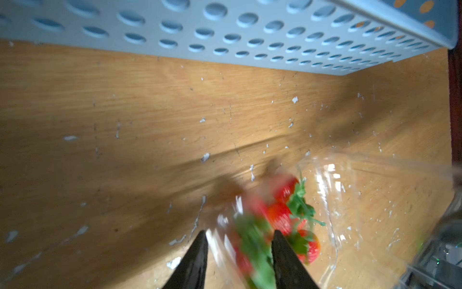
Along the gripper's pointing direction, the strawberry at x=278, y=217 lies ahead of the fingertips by 0.023m.
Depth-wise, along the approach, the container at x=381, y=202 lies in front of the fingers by 0.127m.
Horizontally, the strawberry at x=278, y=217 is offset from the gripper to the right.
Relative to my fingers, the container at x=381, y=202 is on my right.
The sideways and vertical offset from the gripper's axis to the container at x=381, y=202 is 0.232m right and 0.102m down.
